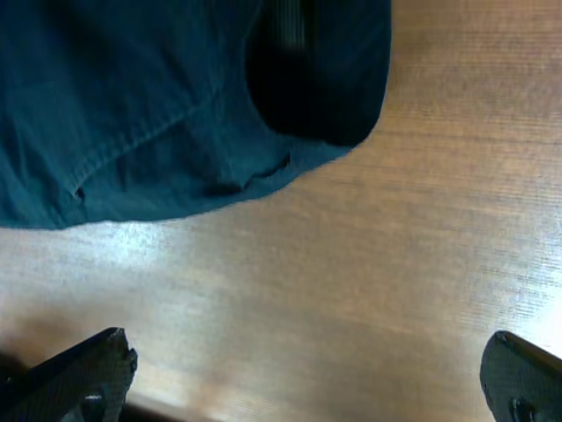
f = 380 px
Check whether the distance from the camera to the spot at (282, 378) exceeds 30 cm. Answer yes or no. No.
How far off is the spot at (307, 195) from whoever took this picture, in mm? ~208 mm.
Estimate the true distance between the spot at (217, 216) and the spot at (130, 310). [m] ~0.125 m.
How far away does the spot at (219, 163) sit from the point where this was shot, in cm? ~19.4 cm.
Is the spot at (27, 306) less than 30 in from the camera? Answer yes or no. Yes.
